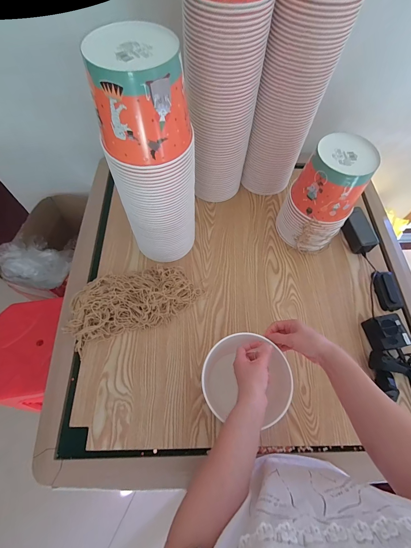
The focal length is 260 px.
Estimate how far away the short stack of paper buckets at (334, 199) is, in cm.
65.7
